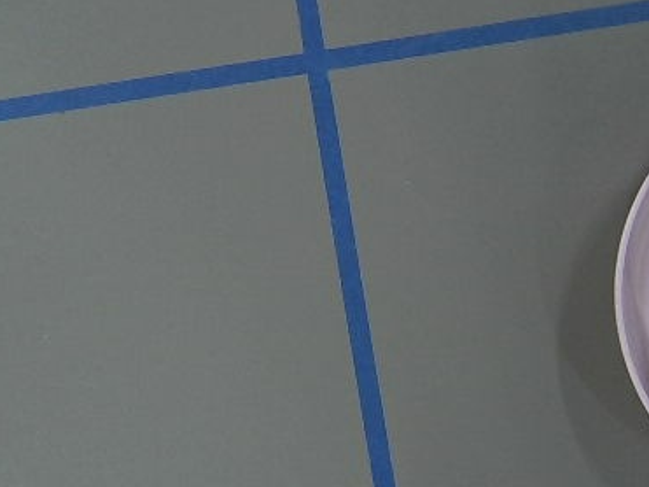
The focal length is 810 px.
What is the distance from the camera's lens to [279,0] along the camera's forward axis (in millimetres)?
389

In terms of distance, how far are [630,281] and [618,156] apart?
6.1cm

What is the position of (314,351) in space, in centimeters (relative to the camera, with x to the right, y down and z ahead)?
(-0.5, 5.1, 38.1)

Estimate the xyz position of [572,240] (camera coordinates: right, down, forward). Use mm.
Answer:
(118, -1, 386)

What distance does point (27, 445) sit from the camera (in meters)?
0.377

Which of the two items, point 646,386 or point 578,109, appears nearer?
point 646,386

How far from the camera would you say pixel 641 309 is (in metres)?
0.377

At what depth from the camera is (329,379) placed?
38.1cm

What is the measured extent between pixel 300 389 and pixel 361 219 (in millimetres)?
85

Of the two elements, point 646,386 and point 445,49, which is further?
point 445,49

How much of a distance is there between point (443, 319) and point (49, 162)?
0.200 meters

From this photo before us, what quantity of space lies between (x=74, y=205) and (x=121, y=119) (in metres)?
0.046

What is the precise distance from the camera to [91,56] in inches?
15.22

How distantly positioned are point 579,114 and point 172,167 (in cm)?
19.6

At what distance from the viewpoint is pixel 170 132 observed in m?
0.385

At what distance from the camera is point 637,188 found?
0.388 m

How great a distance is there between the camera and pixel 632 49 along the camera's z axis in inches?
15.40

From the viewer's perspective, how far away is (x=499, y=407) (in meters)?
0.382

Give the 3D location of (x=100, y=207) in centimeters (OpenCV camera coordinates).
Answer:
(-10.6, -1.7, 38.3)

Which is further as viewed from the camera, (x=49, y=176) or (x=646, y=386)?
(x=49, y=176)

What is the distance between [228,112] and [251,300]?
9.0 cm
